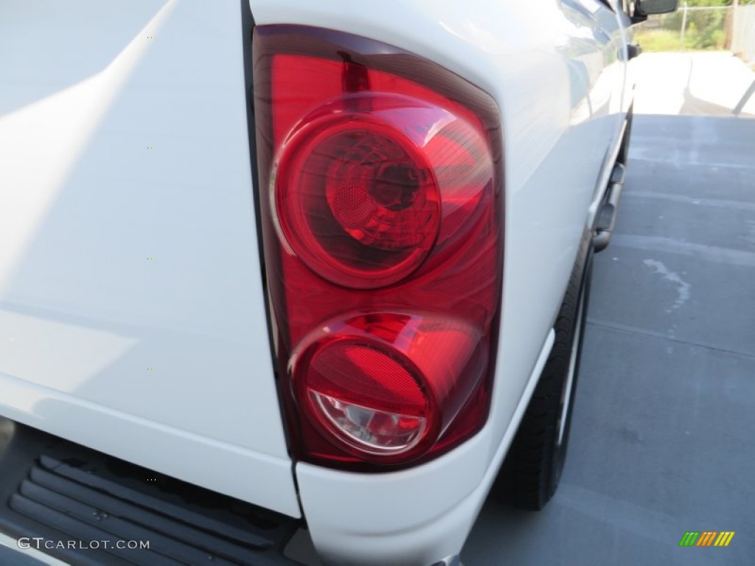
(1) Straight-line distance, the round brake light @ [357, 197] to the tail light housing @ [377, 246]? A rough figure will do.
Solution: about 6 centimeters
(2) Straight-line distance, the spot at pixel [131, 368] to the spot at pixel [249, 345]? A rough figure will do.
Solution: about 19 centimeters
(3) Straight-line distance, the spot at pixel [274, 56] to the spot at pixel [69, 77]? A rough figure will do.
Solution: about 27 centimeters
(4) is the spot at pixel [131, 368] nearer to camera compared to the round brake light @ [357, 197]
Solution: no
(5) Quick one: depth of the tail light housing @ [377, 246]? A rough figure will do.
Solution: about 109 centimeters
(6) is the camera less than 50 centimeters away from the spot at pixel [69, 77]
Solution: no
